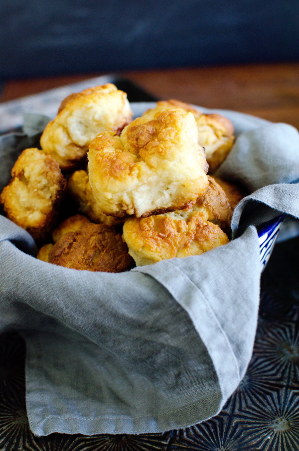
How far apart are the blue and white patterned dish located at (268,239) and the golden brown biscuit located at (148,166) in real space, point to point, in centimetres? Approximately 9.1 cm.
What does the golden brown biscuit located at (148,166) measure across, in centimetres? Approximately 6.5 cm.
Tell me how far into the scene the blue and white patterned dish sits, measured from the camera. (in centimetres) Approximately 34.5 cm.
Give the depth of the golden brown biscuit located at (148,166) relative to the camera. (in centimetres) Approximately 31.3 cm.
